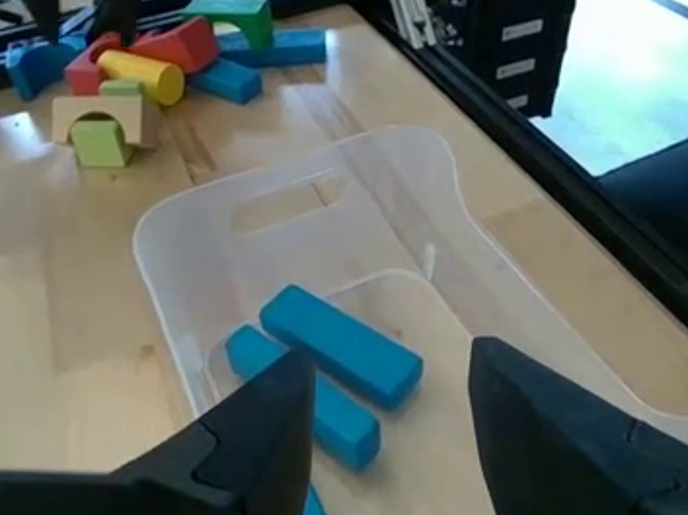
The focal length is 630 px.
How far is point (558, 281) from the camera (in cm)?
31.8
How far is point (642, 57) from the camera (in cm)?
183.2
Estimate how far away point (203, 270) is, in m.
0.34
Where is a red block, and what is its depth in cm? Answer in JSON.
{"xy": [184, 45], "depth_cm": 44.7}
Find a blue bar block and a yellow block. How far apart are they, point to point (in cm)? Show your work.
Blue bar block: at (297, 49), depth ≈ 47.9 cm
Yellow block: at (162, 80), depth ≈ 43.9 cm
Difference across the image ≈ 9.9 cm
Depth difference = 47.9 - 43.9 = 4.0 cm
Distance = √(difference across the image² + depth difference²) = √(9.9² + 4.0²) = 10.7 cm
